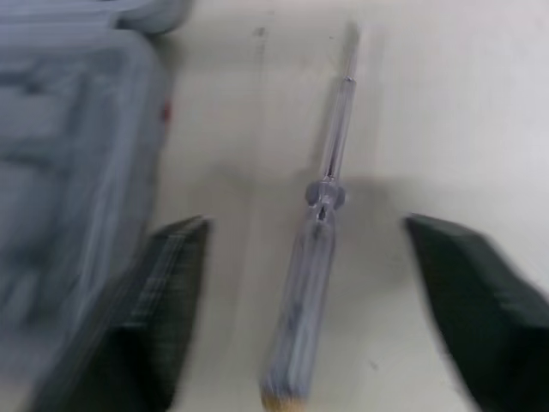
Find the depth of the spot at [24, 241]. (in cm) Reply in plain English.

Along the camera's viewing axis, the spot at [24, 241] is 12.1 cm out.

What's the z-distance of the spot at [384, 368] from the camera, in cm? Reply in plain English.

Seen from the camera, the spot at [384, 368] lies at a depth of 9.3 cm.

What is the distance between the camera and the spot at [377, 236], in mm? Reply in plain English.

Relative to the camera, the spot at [377, 236] sits at a depth of 107 mm.

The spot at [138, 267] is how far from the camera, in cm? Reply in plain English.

Relative to the camera, the spot at [138, 267] sits at a depth of 6.7 cm.

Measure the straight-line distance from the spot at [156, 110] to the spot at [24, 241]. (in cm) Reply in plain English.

The estimated distance from the spot at [24, 241] to the spot at [156, 110] is 6.8 cm.

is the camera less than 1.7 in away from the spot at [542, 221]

No.

